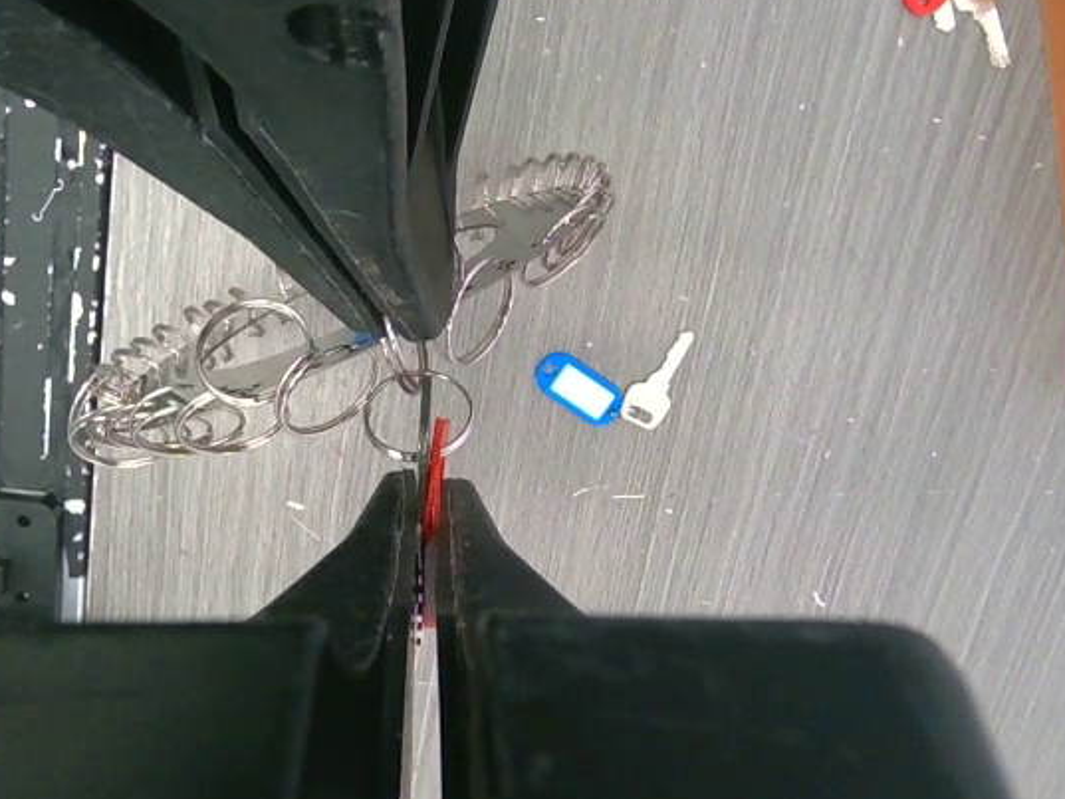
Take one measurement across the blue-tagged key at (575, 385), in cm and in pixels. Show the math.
Actual span ≈ 4.8 cm
Edges: (540, 362), (617, 413)
Span in the image = sqrt((617 - 540)^2 + (413 - 362)^2) = 92 px
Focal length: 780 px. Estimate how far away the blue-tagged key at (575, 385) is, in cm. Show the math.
Depth = focal length * actual span / span in the image = 780 * 4.8 / 92 = 40.7 cm
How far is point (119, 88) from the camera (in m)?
0.07
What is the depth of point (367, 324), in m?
0.13
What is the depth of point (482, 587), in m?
0.09
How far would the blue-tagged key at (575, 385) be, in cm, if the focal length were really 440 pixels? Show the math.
Depth = focal length * actual span / span in the image = 440 * 4.8 / 92 = 23.0 cm
